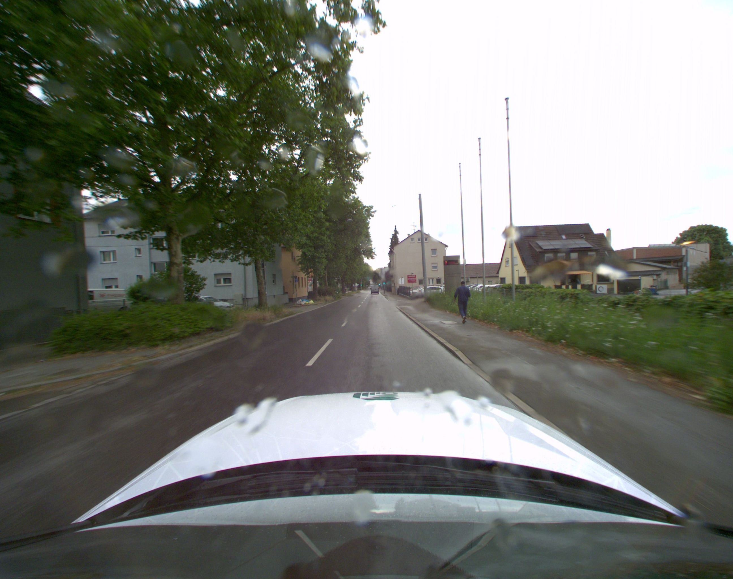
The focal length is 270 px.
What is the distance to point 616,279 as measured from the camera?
1438 inches

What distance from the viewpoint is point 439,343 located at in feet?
25.2

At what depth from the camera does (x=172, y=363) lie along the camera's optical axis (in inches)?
234

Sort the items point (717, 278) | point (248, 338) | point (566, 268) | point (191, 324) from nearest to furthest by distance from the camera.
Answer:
point (191, 324) → point (248, 338) → point (717, 278) → point (566, 268)

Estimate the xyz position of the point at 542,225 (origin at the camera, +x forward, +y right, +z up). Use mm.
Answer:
(42216, 26248, 9441)

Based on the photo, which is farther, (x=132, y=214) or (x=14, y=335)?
(x=14, y=335)

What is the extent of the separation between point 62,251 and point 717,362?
70.9 ft

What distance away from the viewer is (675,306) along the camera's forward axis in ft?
25.0

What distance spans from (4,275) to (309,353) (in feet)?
44.9

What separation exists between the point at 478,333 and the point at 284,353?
223 inches

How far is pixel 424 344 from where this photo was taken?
7555 mm

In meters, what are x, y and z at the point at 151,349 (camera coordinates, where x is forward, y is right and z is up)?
(6.68, -5.37, -1.48)

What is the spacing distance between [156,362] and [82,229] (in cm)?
1329

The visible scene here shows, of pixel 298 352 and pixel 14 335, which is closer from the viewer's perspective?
pixel 298 352

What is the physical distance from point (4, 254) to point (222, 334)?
10.0 metres

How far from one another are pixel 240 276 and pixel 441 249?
131 feet

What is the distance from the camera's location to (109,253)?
26.5 m

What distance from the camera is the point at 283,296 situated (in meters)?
35.3

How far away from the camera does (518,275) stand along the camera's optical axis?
4064cm

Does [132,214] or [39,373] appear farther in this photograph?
[132,214]

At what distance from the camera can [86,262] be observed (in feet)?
45.4

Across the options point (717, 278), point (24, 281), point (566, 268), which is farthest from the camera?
point (566, 268)

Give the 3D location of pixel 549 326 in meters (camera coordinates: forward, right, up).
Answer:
(6.80, 4.41, -0.94)
